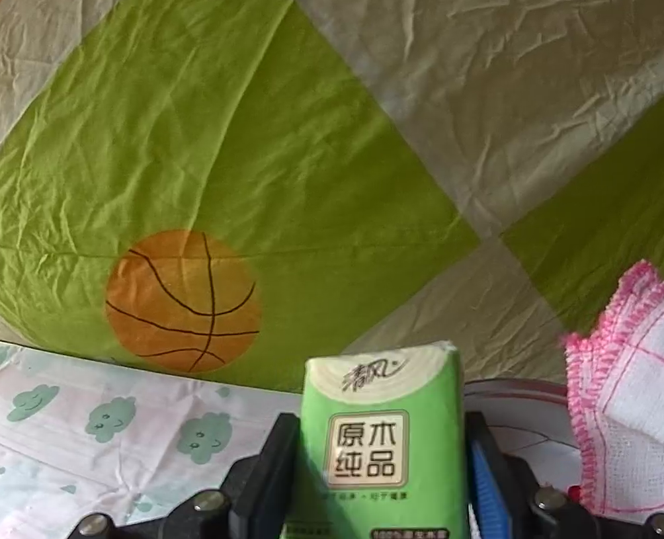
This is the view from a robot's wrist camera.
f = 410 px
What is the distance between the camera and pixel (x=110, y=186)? ~290 millimeters
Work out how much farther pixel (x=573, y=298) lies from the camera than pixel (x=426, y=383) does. ~234 millimeters
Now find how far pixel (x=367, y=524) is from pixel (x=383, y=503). ~7 millimeters
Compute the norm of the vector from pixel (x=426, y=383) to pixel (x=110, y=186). ~296 millimeters
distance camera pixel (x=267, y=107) ~274 millimeters
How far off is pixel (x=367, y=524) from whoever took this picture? ~82 millimeters
